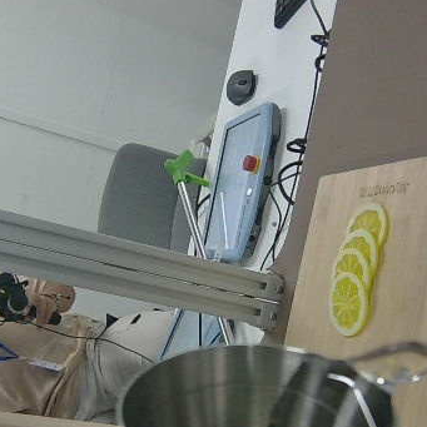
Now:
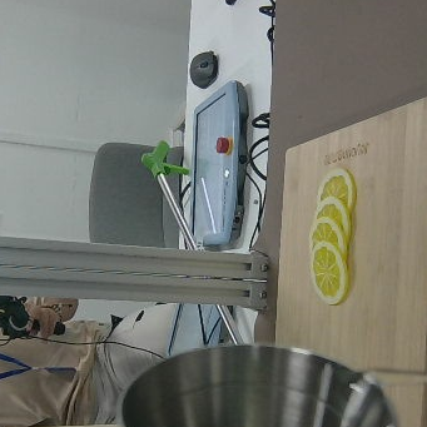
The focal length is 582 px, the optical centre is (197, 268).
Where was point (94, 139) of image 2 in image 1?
[116, 138]
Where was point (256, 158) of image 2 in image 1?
[284, 181]
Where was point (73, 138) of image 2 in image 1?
[95, 133]
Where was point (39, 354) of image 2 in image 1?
[29, 343]
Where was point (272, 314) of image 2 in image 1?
[280, 337]
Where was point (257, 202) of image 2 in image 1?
[275, 224]
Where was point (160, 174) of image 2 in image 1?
[181, 182]
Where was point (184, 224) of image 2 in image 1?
[198, 235]
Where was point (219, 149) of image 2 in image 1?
[246, 167]
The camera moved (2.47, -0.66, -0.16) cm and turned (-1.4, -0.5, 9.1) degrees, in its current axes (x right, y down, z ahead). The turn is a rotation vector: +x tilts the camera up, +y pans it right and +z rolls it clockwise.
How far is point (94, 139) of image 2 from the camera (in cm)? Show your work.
In image 1: (116, 138)
Lens distortion: small
With the camera's turn undone = (116, 138) rotated by (1.4, 0.5, -9.1) degrees = (100, 137)
Parallax in x = 100 - 94 = 6 px, too small to triangulate
Depth by eye ~ 262.3 cm
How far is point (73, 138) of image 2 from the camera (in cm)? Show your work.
In image 1: (95, 133)
Lens distortion: small
With the camera's turn undone = (95, 133) rotated by (1.4, 0.5, -9.1) degrees = (78, 136)
Parallax in x = 78 - 73 = 5 px, too small to triangulate
Depth by eye ~ 258.8 cm
